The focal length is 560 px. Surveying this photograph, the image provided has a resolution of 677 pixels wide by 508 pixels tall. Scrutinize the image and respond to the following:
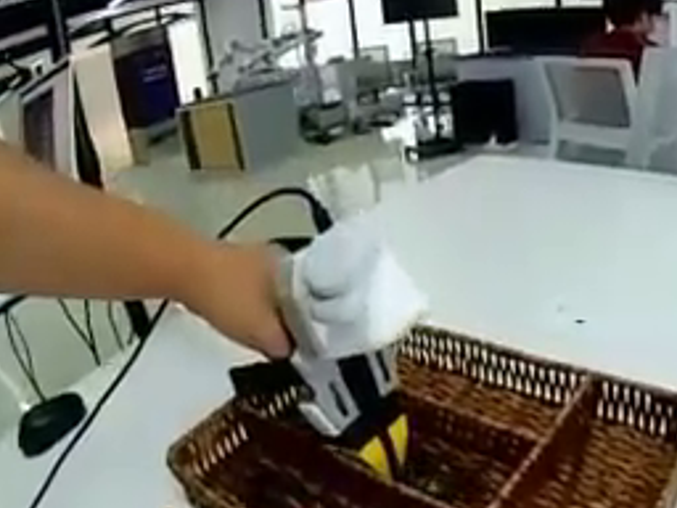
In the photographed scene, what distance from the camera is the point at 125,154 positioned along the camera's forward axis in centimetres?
649.6

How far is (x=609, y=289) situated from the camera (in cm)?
63.1

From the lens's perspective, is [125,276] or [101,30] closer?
[125,276]

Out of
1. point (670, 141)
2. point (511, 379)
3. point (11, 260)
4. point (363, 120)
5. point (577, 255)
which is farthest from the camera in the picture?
point (363, 120)

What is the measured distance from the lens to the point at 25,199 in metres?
0.294

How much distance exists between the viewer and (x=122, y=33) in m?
6.256

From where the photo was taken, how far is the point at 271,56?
574.6 cm

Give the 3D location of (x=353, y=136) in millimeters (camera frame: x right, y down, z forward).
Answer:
(122, -1243, 5837)

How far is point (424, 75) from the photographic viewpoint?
5.248 m

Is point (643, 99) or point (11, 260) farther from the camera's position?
point (643, 99)

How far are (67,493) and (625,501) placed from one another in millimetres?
513

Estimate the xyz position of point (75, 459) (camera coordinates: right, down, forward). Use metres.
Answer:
(-0.298, 0.204, 0.534)

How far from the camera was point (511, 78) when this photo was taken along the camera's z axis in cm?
427.3

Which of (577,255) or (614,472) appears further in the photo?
(577,255)

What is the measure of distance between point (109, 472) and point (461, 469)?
352 millimetres

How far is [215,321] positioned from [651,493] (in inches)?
12.95

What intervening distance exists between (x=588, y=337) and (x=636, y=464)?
0.689ft

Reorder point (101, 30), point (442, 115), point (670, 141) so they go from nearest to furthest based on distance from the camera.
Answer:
point (670, 141) < point (442, 115) < point (101, 30)

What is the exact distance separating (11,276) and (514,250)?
653 millimetres

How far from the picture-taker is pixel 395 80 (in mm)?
5751

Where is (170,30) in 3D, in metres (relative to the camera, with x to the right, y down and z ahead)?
(-2.219, -2.829, 6.475)

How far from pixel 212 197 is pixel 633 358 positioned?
4.362 m

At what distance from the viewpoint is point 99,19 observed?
6243mm
